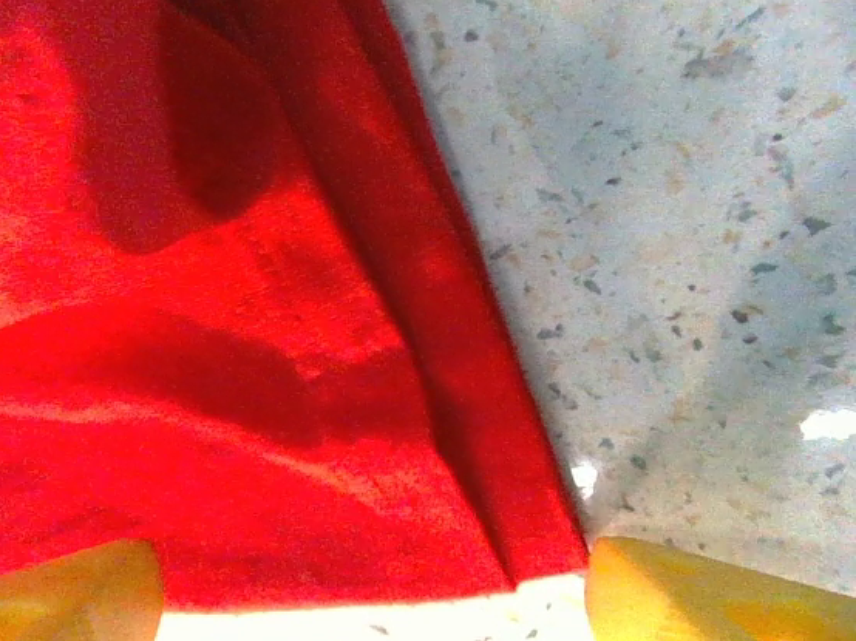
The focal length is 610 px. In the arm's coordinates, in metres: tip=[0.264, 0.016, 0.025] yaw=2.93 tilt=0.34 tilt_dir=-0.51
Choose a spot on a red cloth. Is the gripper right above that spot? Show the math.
Red cloth: at (181, 309)
Where the gripper would land: (394, 525)
Error right in the image ~ -0.034 m
Error up in the image ~ 0.037 m
Image right, in the arm's axes = (cos(yaw), sin(yaw)) = (cos(2.93), sin(2.93)) = (-0.978, 0.210)
Image up, in the arm's axes = (-sin(yaw), cos(yaw)) = (-0.210, -0.978)
Move = error right * image right + error up * image up = -0.034 * (-0.978, 0.210) + 0.037 * (-0.210, -0.978) = (0.025, -0.043) m
New position = tip + move = (0.264, 0.016) + (0.025, -0.043) = (0.289, -0.027) m
Length of the move = sqrt(0.025**2 + (-0.043)**2) = 0.050 m
Lined up (within 0.02 m)? 0.050 >= 0.02, so no
